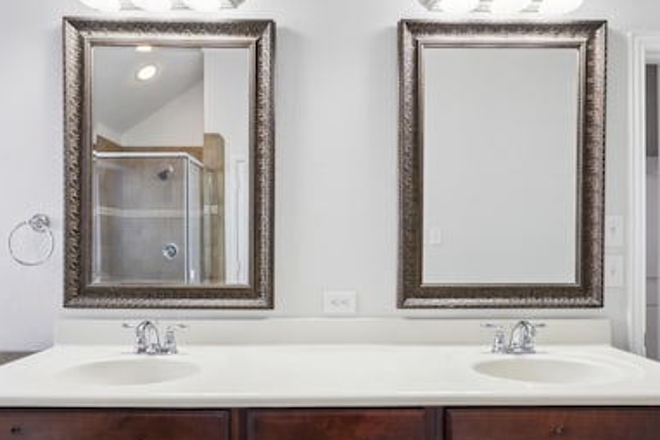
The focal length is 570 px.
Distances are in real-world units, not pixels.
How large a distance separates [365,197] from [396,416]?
2.75 feet

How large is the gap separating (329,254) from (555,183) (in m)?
0.80

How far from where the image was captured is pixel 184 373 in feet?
5.51

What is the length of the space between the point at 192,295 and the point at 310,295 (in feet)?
1.30

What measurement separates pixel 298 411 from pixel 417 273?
750mm

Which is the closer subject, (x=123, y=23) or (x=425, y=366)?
(x=425, y=366)

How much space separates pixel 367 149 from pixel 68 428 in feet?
4.01

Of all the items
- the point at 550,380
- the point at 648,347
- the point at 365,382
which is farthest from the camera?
the point at 648,347

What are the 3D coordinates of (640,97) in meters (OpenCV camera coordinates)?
(1.06, -0.41, 1.97)

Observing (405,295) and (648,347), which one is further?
(648,347)

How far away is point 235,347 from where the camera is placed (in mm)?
1871

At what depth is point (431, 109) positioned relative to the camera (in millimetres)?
1938

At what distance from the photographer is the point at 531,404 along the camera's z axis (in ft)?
4.28

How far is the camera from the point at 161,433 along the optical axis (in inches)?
51.5

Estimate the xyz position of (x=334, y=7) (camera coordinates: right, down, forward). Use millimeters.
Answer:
(17, -712, 1992)

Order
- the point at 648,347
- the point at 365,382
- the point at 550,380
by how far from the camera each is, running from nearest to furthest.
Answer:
the point at 365,382
the point at 550,380
the point at 648,347

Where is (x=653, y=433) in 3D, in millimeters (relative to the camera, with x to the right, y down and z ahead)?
(770, 510, 1299)

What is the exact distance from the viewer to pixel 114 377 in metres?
1.71

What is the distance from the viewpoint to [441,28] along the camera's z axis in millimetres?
1948

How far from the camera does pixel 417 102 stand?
6.34 ft

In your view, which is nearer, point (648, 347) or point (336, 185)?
point (336, 185)

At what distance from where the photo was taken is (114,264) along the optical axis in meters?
1.93

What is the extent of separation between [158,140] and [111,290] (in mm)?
527
